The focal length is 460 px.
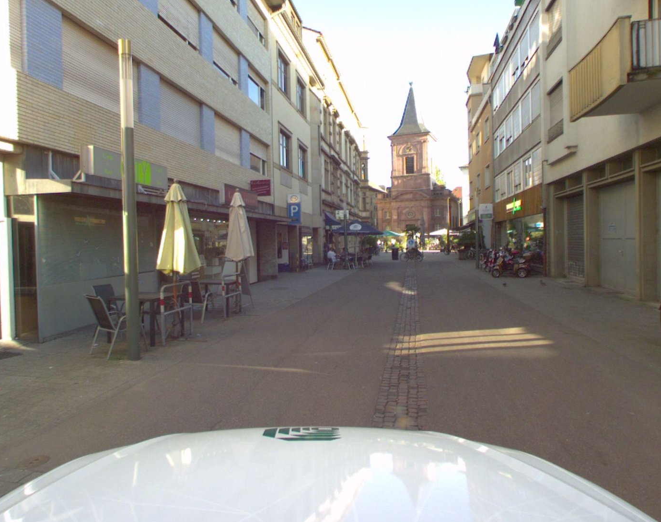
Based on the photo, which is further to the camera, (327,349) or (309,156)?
(309,156)

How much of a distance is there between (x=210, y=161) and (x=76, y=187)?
708 centimetres

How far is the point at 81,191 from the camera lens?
736cm

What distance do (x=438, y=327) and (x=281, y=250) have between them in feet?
57.5

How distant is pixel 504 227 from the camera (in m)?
30.6

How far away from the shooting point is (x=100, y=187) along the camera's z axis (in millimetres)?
7797

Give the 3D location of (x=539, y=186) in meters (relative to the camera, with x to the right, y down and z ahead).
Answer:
(8.60, -3.10, 20.08)

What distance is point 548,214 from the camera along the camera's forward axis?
19.2 m

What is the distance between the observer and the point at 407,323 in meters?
9.55

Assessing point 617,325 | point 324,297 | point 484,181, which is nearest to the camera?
point 617,325

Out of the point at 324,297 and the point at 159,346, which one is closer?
the point at 159,346

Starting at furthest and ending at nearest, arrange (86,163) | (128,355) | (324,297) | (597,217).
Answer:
(597,217) → (324,297) → (86,163) → (128,355)

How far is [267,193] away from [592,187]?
426 inches

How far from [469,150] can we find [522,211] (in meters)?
22.8

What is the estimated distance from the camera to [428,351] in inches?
271

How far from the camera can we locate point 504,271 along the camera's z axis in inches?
799

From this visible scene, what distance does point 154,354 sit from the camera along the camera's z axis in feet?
21.9

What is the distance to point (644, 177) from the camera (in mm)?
11754

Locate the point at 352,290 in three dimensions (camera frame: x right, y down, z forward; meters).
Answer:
(0.66, 0.97, 15.83)

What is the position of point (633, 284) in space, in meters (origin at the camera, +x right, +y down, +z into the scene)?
(8.07, 0.60, 13.23)

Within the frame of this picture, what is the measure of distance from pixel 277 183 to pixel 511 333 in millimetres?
15475

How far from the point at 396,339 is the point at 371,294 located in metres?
6.93

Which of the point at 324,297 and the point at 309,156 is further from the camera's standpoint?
the point at 309,156
